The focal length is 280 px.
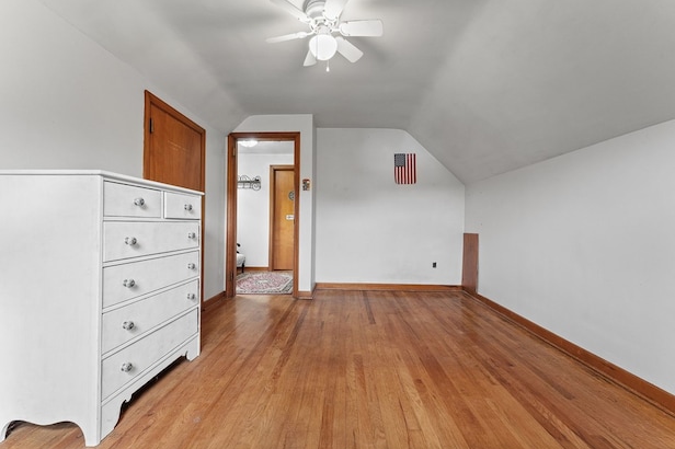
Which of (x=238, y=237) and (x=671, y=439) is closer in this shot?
(x=671, y=439)

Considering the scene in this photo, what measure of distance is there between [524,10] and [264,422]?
2.56 m

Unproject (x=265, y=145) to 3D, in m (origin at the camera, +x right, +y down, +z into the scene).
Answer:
(-1.28, -1.43, 4.96)

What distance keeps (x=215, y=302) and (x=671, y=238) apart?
148 inches

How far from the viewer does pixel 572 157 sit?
6.90ft

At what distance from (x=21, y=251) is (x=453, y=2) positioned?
2.51 metres

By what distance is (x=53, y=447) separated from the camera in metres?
1.17

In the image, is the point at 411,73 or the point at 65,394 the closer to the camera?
the point at 65,394

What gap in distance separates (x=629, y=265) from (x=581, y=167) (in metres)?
0.77

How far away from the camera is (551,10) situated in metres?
1.43

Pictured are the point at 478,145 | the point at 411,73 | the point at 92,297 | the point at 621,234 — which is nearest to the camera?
the point at 92,297

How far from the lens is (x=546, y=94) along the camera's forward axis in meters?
1.87

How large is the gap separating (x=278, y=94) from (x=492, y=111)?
6.88 ft

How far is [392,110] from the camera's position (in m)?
3.30

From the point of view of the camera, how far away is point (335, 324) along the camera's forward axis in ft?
8.56

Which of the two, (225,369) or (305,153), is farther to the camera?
(305,153)

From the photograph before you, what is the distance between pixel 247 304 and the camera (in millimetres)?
3252

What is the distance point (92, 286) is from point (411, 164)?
361 centimetres

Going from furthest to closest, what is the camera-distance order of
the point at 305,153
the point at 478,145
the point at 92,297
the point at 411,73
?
the point at 305,153 → the point at 478,145 → the point at 411,73 → the point at 92,297

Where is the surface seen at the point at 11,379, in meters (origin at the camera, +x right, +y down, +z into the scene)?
(-1.34, 0.64, 1.16)

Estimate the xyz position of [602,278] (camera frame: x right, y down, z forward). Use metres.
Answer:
(1.79, 0.37, 1.83)

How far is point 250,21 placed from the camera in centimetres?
184

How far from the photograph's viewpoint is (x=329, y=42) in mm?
1716
